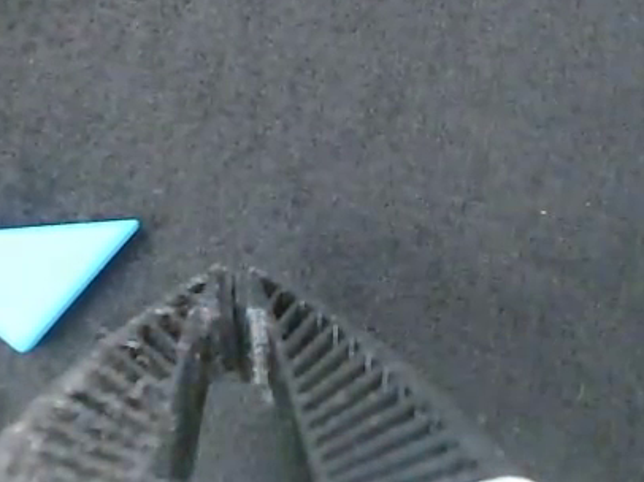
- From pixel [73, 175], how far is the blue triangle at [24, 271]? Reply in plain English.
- Pixel [73, 175] and the blue triangle at [24, 271] sit about 2.3 cm from each other.
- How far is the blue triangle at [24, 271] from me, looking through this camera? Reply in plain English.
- The blue triangle at [24, 271] lies at roughly 14.3 cm from the camera.
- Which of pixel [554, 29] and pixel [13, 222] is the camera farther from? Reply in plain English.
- Seen from the camera, of pixel [554, 29] and pixel [13, 222] the further one is pixel [554, 29].
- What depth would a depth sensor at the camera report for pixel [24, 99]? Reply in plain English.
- The distance between the lens and pixel [24, 99] is 15.3 cm.
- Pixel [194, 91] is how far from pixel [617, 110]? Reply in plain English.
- The segment joining pixel [617, 110] and pixel [194, 91] has a length of 10.3 cm.
